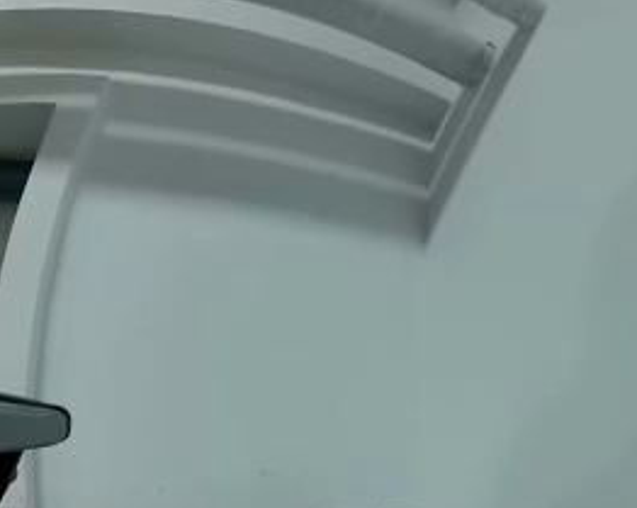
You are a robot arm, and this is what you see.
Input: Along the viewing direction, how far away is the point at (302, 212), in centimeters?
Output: 104.6 centimeters
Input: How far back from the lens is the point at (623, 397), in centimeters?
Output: 34.5 centimeters
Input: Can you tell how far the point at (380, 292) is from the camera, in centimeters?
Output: 101.4 centimeters
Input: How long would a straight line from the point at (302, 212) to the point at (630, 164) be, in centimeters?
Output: 77.9 centimeters
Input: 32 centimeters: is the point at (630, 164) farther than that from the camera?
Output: yes
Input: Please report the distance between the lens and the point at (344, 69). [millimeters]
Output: 1112 millimeters
